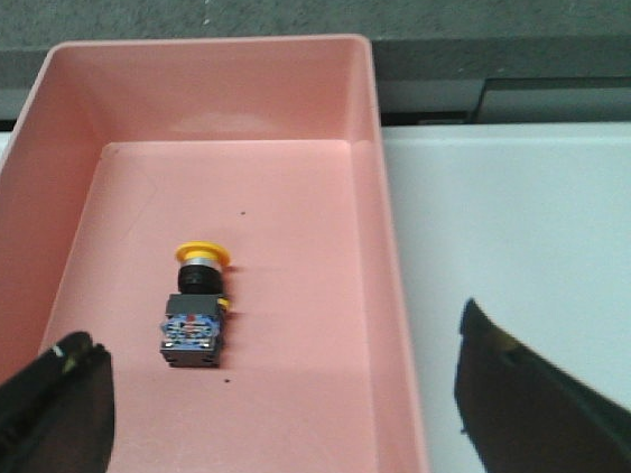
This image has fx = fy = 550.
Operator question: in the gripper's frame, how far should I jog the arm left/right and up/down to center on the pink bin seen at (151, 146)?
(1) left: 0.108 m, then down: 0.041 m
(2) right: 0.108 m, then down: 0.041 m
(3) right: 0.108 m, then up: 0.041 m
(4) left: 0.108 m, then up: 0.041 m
1

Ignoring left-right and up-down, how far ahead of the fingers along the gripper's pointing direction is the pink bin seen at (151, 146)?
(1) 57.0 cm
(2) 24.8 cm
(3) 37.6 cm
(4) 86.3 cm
3

